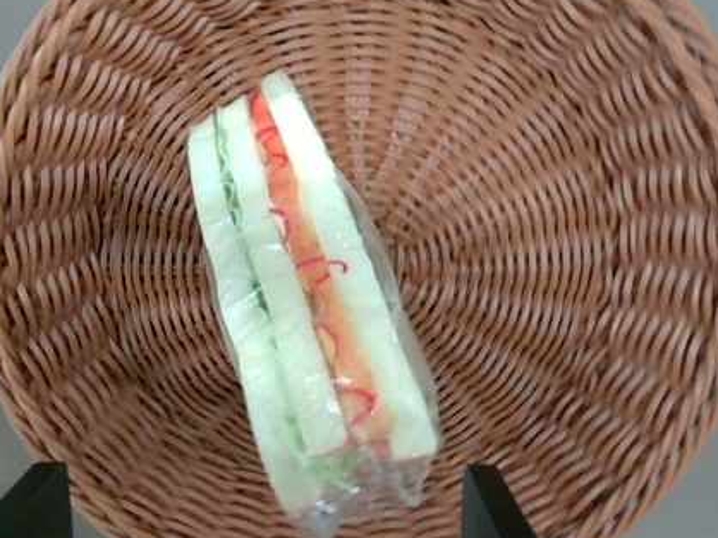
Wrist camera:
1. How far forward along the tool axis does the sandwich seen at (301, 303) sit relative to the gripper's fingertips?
About 0.044 m, forward only.
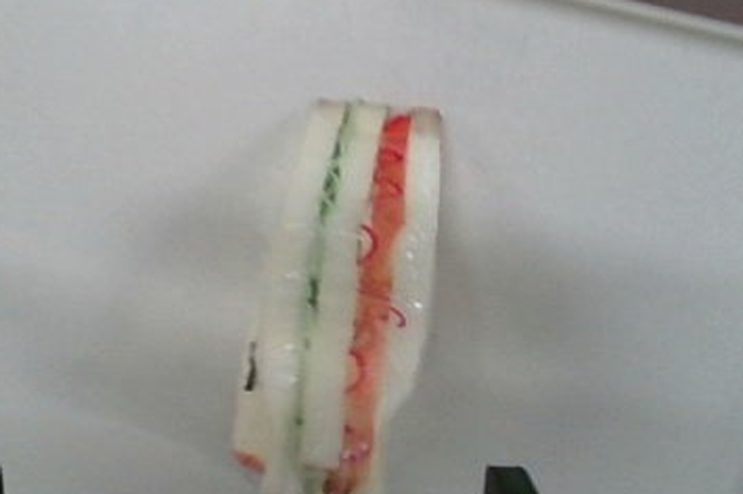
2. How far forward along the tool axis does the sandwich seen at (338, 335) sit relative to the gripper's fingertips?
About 0.077 m, forward only.
